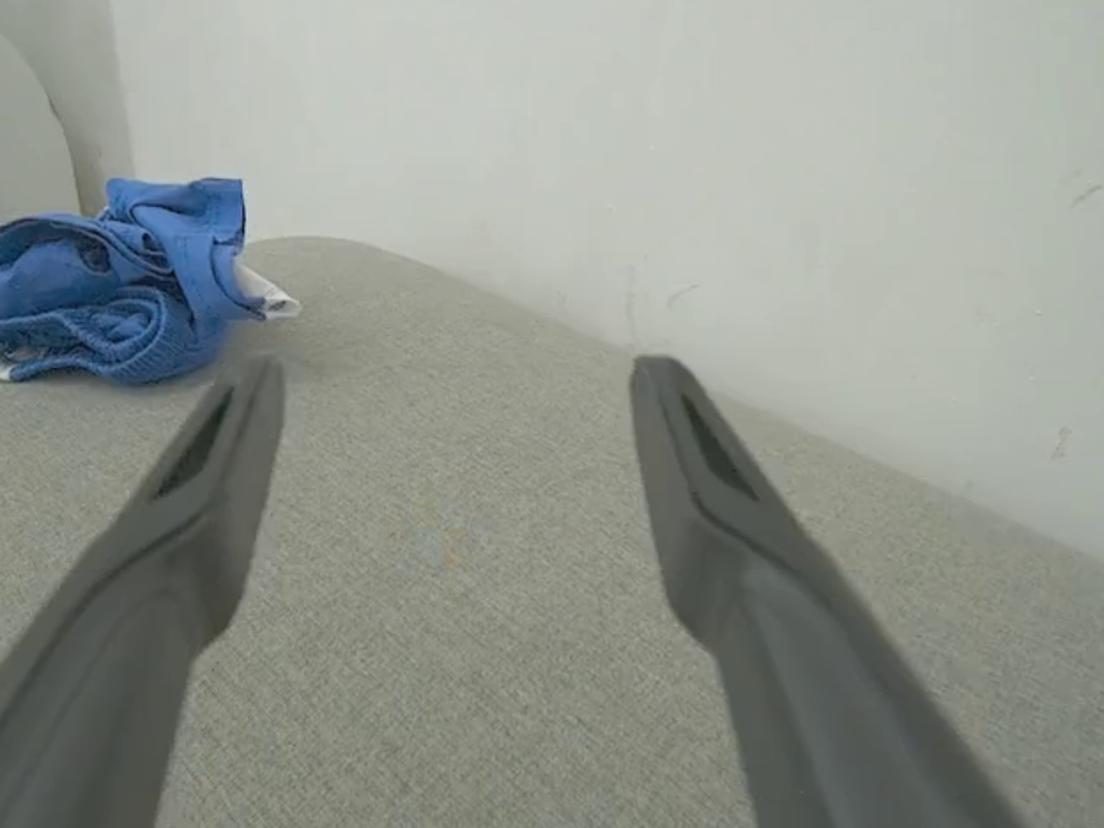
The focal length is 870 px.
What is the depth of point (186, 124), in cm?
100.9
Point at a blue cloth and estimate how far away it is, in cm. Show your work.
Position in the image: (103, 296)
Edges: (99, 214), (128, 383)
Size in the image = sqrt((128 - 99)^2 + (383 - 214)^2) = 171 px
True size: about 8.3 cm
Distance from the camera = focal length * true size / size in the image = 870 * 8.3 / 171 = 42.2 cm
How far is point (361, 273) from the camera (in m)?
0.59
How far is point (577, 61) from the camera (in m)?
0.59
